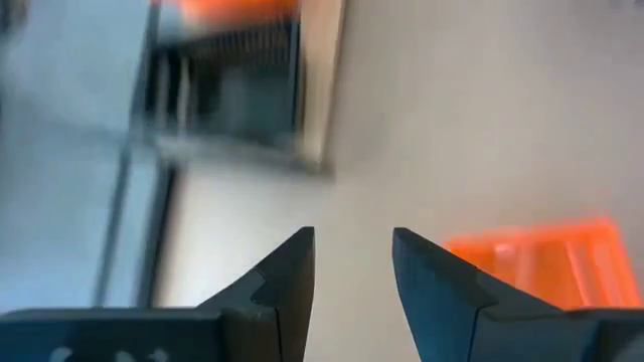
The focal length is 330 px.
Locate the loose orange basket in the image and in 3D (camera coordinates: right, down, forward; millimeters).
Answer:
(544, 262), at (205, 73, 300)

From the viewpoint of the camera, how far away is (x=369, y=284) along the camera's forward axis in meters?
0.350

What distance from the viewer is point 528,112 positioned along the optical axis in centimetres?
33.0

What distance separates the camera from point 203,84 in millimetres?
399

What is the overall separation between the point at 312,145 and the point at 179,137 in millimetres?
165

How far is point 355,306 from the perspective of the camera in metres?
0.350

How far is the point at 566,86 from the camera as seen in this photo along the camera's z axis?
0.324m

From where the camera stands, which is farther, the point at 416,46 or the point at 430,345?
the point at 416,46

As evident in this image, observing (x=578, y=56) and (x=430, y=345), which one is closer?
(x=430, y=345)

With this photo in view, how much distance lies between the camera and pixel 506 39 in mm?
350

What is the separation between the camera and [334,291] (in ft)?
1.182

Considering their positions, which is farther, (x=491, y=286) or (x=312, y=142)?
(x=312, y=142)

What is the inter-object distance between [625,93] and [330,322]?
0.371 meters

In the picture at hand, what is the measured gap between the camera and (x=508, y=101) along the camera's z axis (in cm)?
33.8

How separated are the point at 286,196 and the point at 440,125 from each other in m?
0.196

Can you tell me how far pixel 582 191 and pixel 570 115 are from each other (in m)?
0.076

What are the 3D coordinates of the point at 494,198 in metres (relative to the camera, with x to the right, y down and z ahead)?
(0.170, 0.014, 0.325)

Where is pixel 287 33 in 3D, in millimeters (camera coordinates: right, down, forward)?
(-36, -145, 312)
